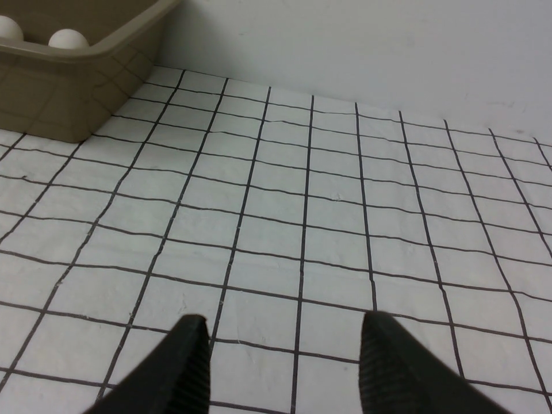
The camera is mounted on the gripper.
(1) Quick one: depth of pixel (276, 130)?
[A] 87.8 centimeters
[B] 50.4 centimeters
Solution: B
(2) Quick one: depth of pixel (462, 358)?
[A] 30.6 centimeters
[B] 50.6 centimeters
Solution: A
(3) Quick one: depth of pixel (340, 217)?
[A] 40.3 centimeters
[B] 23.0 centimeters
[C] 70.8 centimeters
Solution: A
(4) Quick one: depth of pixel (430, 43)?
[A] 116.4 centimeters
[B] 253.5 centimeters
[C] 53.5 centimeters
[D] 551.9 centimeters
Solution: C
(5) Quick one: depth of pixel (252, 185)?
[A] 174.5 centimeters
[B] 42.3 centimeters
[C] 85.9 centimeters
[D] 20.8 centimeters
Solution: B
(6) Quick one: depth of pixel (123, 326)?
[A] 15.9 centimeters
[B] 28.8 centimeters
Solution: B
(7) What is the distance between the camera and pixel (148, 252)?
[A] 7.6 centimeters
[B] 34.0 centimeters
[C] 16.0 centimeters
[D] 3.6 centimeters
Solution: B
